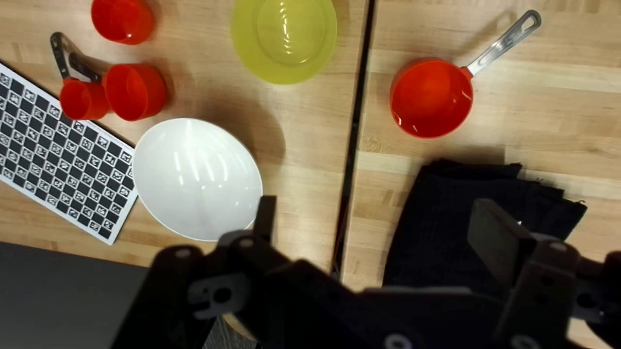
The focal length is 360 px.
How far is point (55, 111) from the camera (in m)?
0.523
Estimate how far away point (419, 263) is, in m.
0.503
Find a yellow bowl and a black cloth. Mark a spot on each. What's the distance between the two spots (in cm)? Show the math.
Yellow bowl: at (283, 29), depth ~ 43.4 cm
Black cloth: at (432, 260), depth ~ 49.5 cm
Gap in the image plane ~ 35.8 cm
Depth gap = 49.5 - 43.4 = 6.1 cm
Distance = sqrt(gap in the image plane**2 + depth gap**2) = sqrt(35.8**2 + 6.1**2) = 36.3 cm
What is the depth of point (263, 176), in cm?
52.2
